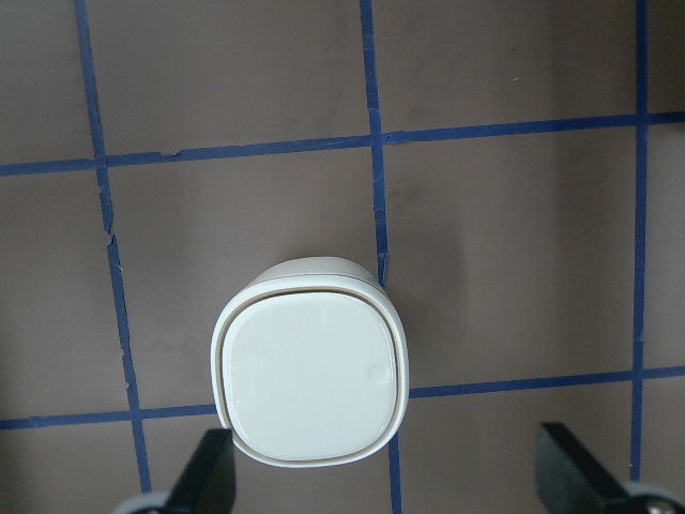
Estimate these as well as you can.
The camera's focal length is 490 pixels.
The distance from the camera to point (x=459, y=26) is 42 centimeters.
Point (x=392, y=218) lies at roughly 44 centimeters from the camera.
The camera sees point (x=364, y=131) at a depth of 43 centimeters.
